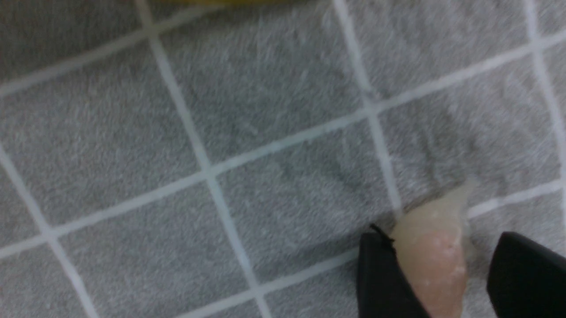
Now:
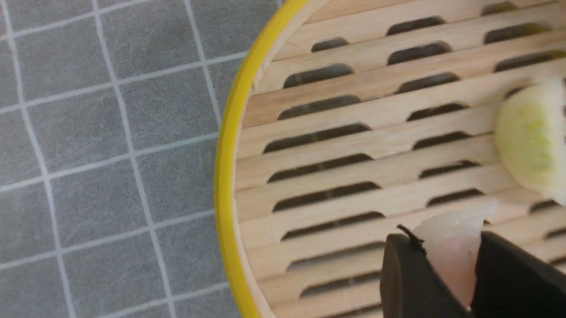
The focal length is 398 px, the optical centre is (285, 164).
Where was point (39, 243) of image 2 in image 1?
out of view
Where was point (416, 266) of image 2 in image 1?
on the gripper
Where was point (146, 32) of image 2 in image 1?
out of view
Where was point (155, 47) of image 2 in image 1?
out of view
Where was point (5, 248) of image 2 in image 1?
out of view
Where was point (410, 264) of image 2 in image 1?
on the gripper
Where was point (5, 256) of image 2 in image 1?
out of view
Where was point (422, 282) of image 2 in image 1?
on the gripper
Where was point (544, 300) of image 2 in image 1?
on the gripper
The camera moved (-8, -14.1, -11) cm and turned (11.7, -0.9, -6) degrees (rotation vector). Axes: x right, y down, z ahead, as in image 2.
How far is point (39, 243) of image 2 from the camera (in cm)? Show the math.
In image 1: out of view, so can't triangulate
Depth ≈ 21.3 cm
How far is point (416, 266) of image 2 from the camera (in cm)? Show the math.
In image 1: it moves with the camera, so can't triangulate
Depth ≈ 9.6 cm
